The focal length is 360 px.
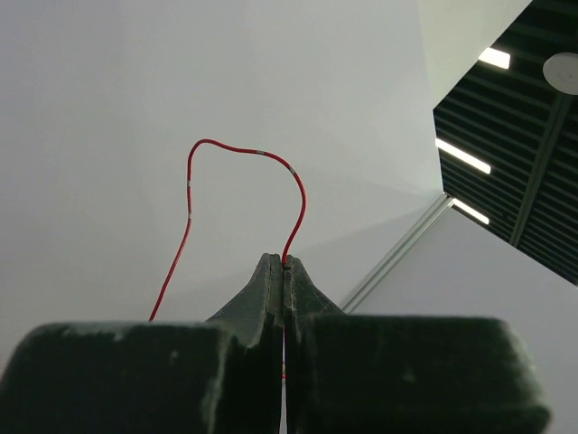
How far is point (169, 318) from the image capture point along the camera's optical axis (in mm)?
537

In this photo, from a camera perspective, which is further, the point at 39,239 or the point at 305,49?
the point at 305,49

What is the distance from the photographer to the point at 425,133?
2.372 feet

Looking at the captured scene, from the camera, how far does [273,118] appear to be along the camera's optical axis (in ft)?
1.467

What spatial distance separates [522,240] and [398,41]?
9.568ft

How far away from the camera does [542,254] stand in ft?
9.125

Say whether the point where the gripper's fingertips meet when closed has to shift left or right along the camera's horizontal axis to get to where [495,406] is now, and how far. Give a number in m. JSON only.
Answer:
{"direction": "right", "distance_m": 0.021}

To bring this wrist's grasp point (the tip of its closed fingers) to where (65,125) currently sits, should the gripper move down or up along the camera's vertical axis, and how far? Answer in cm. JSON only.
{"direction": "up", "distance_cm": 9.9}

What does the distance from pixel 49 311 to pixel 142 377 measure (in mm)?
454

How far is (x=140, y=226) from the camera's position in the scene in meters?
0.410

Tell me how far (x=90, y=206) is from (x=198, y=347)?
0.379 meters

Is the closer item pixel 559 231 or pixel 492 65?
pixel 492 65

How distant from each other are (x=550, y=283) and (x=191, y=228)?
78.1 centimetres

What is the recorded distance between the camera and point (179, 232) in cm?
45.4

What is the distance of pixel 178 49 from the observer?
0.327 m

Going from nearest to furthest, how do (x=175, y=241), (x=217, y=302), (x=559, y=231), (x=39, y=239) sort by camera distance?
(x=39, y=239) < (x=175, y=241) < (x=217, y=302) < (x=559, y=231)

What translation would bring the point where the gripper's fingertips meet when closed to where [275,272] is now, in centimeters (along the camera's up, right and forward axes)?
(0.1, -0.2, -3.2)

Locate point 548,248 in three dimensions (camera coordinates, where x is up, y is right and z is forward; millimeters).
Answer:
(-221, 1961, 2658)

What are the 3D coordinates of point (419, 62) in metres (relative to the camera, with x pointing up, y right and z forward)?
(0.254, 0.211, 0.574)

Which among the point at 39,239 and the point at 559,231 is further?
the point at 559,231

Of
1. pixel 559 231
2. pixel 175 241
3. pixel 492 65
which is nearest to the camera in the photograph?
pixel 175 241

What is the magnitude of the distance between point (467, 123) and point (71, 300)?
2.318m

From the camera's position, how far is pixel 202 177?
16.85 inches

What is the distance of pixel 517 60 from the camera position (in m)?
1.594

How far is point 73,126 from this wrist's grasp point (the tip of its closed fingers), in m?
0.262

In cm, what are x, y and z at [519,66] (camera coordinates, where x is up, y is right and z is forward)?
(70.0, 105.6, 161.0)

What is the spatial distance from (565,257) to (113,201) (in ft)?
10.356
